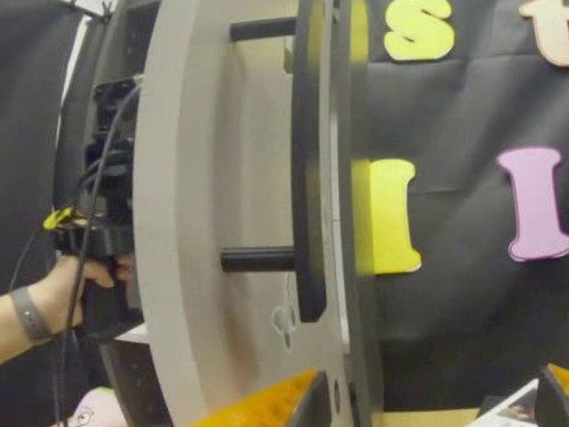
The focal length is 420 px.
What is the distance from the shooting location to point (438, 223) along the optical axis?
34.49 inches

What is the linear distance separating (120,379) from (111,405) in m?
0.307

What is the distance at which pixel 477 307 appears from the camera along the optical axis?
2.738 feet

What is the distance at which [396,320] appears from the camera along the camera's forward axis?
910 mm

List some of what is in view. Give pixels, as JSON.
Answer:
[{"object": "dark bar handle", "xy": [307, 145]}]

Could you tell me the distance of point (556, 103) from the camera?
751 mm

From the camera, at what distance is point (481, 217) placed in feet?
2.733

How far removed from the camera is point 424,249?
88.8cm

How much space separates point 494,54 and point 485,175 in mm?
349

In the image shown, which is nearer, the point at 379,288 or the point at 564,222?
the point at 564,222

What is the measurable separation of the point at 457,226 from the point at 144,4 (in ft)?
2.675

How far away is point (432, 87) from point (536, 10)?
37.1 cm

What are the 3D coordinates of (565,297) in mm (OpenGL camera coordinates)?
(625, -226, -748)

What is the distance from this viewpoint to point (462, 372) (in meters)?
0.847

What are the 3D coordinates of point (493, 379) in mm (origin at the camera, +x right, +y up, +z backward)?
(475, -466, -819)

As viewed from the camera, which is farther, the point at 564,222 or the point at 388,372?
the point at 388,372

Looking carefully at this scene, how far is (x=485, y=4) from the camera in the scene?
836 mm
